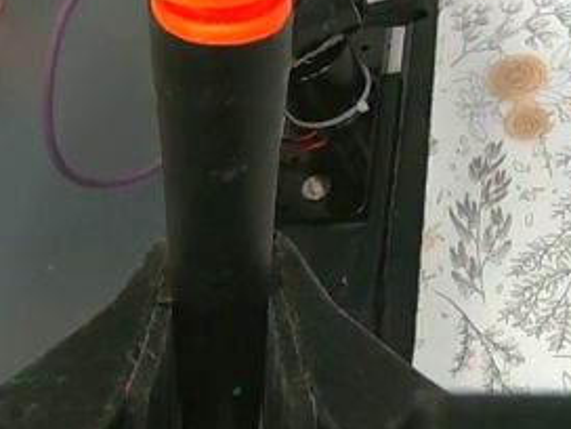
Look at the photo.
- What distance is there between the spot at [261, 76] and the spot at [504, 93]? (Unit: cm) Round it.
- 48 cm
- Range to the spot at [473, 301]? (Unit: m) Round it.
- 0.47 m
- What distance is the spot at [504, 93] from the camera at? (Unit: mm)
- 546 mm
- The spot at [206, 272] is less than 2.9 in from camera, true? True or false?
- false
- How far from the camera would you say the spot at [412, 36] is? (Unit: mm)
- 609 mm
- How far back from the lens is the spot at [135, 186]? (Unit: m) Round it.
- 0.63 m
